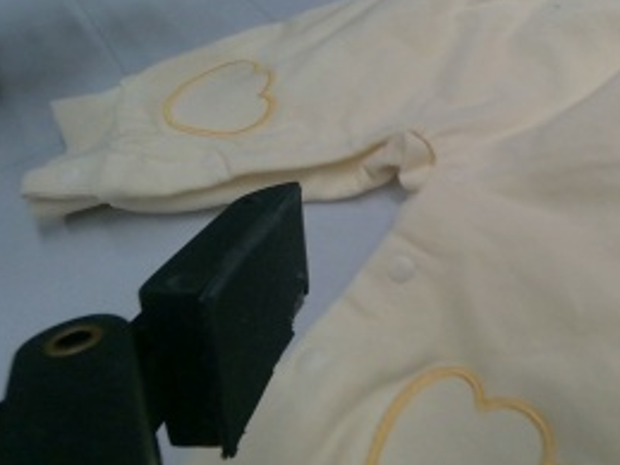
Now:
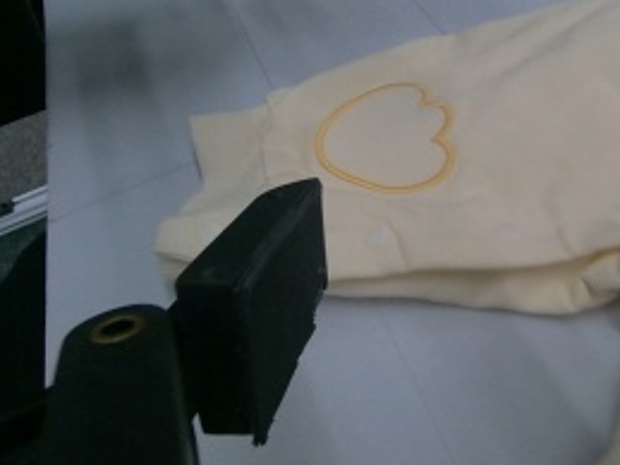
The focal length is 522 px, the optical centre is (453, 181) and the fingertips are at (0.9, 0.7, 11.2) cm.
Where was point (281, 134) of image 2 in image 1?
[133, 104]
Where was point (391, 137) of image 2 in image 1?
[226, 99]
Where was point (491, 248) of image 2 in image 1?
[296, 155]
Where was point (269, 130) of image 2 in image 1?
[122, 103]
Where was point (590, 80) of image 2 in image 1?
[382, 39]
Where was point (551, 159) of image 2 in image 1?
[348, 95]
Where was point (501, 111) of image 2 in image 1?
[312, 68]
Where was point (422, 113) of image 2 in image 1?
[252, 79]
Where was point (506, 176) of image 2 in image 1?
[313, 111]
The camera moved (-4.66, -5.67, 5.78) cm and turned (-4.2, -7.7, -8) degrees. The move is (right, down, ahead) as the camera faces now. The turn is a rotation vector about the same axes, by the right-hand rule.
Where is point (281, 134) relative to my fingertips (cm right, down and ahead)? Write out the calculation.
Same point in image 1: (133, 104)
Lens distortion: small
With the camera's turn undone = (133, 104) rotated by (4.2, 7.7, 8) degrees = (234, 34)
Disparity in y = 34 - 134 = -100 px
Pixels from centre = 34 - 181 = -147 px
Depth = (focal length · move down - pixels from centre · move ahead) / disparity = (522 · (-5.67) - (-147) · 5.78) / (-100) = (-2959.74 - (-849.66)) / (-100) = -2110.08 / (-100) = 21.1 cm
Right of the camera = (x - centre x) · depth / focal length = (281 - 453) · 21.1 / 522 = -7.0 cm
Down from the camera = (y - centre y) · depth / focal length = (134 - 181) · 21.1 / 522 = -1.9 cm
Offset = (right, down, depth) - fingertips = (-7.0, -1.9, 21.1) - (0.9, 0.7, 11.2) = (-7.9, -2.6, 9.9) cm
Is that point where the fingertips would close? no
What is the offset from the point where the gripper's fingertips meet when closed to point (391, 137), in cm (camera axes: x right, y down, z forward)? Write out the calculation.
Same point in image 1: (226, 99)
Lens distortion: small
With the camera's turn undone = (226, 99) rotated by (4.2, 7.7, 8) degrees = (318, 39)
Disparity in y = 39 - 137 = -98 px
Pixels from centre = 39 - 181 = -142 px
Depth = (focal length · move down - pixels from centre · move ahead) / disparity = (522 · (-5.67) - (-142) · 5.78) / (-98) = (-2959.74 - (-820.76)) / (-98) = -2138.98 / (-98) = 21.8 cm
Right of the camera = (x - centre x) · depth / focal length = (391 - 453) · 21.8 / 522 = -2.6 cm
Down from the camera = (y - centre y) · depth / focal length = (137 - 181) · 21.8 / 522 = -1.8 cm
Offset = (right, down, depth) - fingertips = (-2.6, -1.8, 21.8) - (0.9, 0.7, 11.2) = (-3.5, -2.5, 10.6) cm
Is that point where the fingertips would close? no
